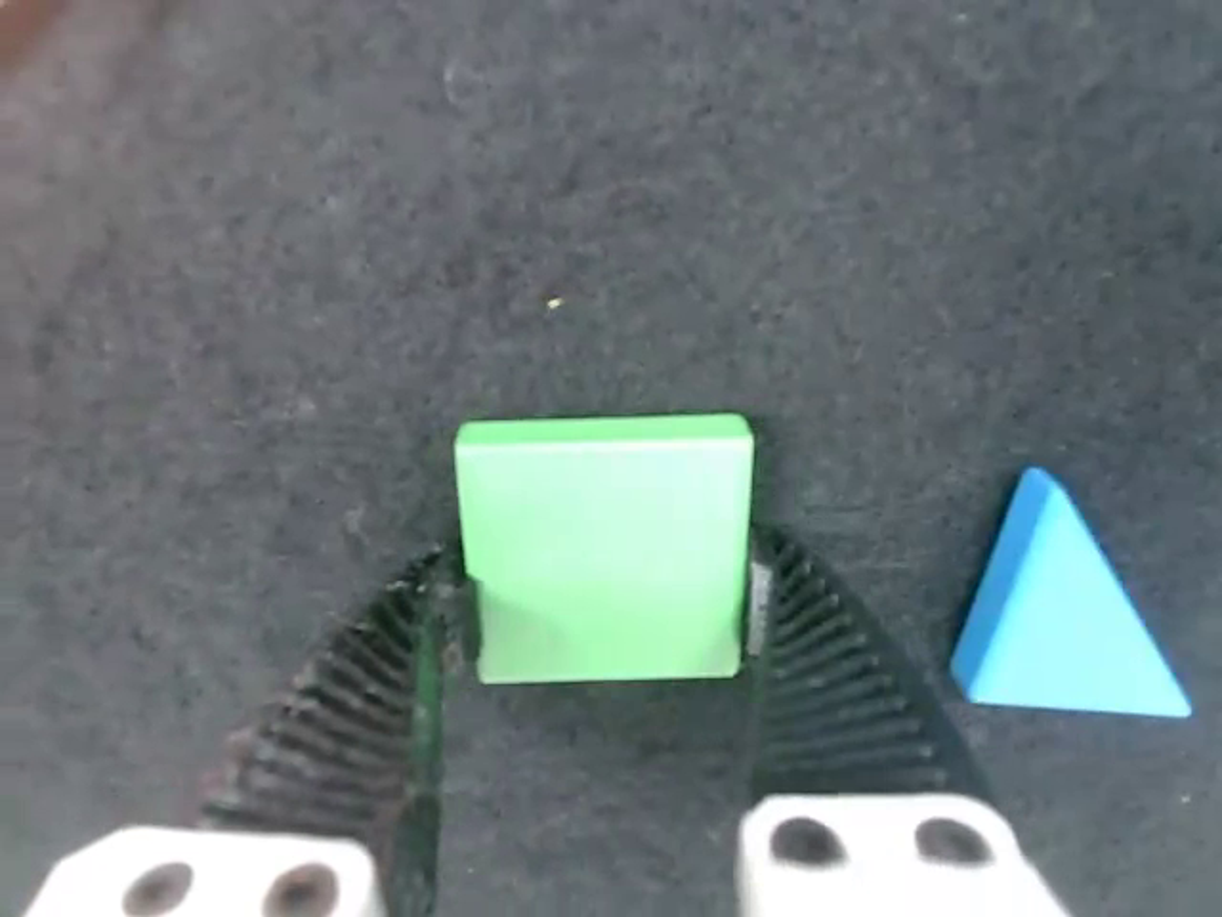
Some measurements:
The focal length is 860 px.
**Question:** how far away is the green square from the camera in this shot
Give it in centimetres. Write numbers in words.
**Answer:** Eleven centimetres

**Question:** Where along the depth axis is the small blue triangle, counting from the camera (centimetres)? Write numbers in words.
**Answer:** Twelve centimetres

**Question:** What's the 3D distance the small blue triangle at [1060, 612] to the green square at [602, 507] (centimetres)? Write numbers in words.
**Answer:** Seven centimetres

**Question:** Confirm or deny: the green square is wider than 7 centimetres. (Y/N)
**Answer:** N

